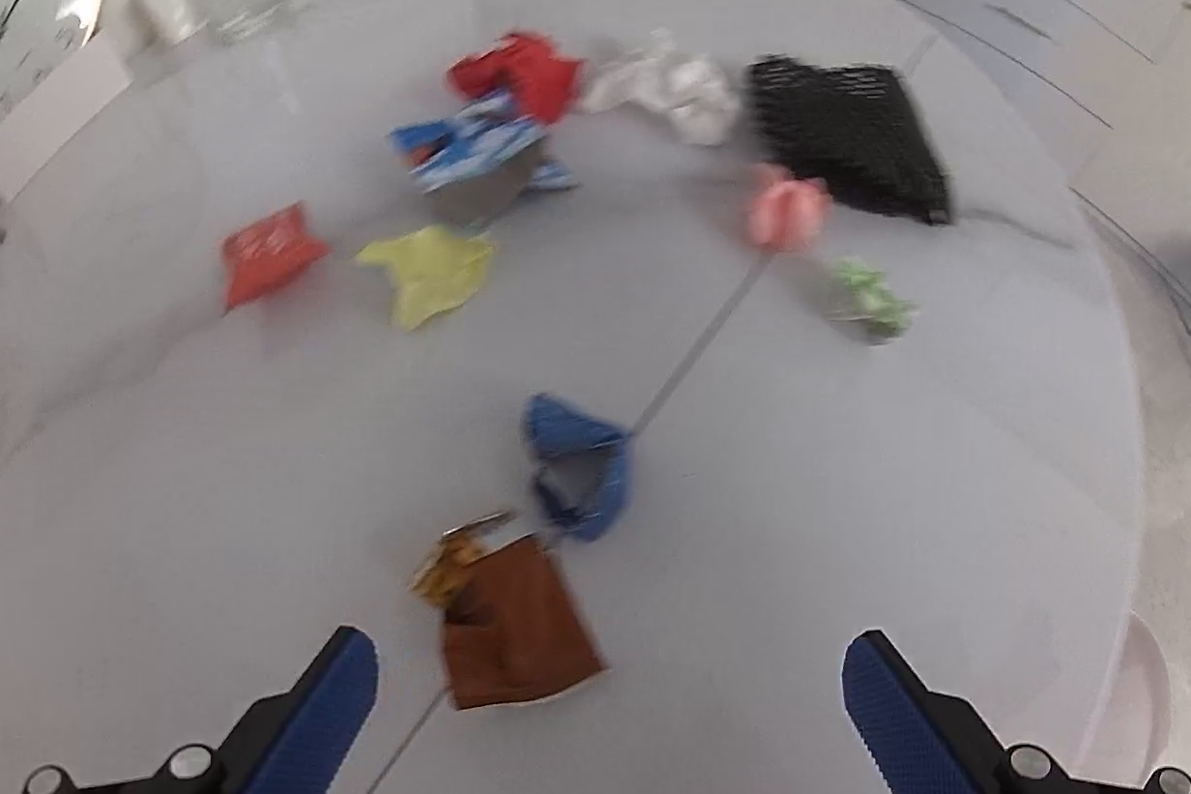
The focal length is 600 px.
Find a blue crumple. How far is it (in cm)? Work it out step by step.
Pixel: (579, 466)
Edges: (570, 536), (579, 406)
Size in pixels = √((579 - 570)² + (536 - 406)²) = 130 px
Actual size ≈ 4.3 cm
Depth = focal length × actual size / size in pixels = 600 × 4.3 / 130 = 19.8 cm
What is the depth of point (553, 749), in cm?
18.5
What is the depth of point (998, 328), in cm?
24.8
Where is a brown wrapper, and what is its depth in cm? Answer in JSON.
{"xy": [519, 631], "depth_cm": 17.9}
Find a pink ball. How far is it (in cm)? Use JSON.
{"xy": [785, 212], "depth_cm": 24.5}
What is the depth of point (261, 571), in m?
0.204
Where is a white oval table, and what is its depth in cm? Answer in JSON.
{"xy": [814, 529], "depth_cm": 21.2}
